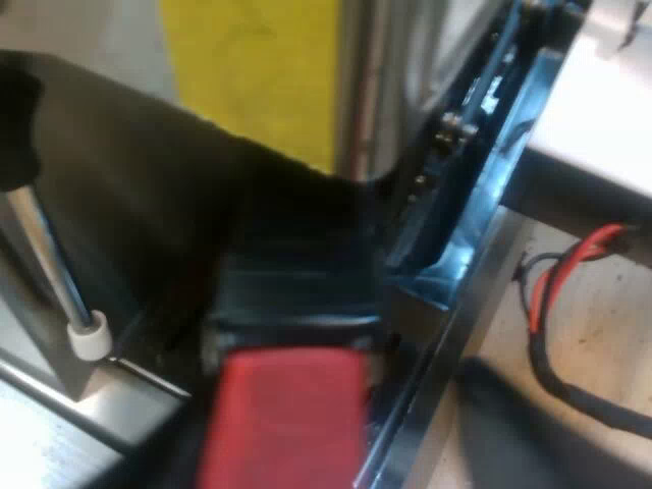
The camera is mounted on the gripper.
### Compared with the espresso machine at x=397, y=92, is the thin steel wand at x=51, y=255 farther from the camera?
yes

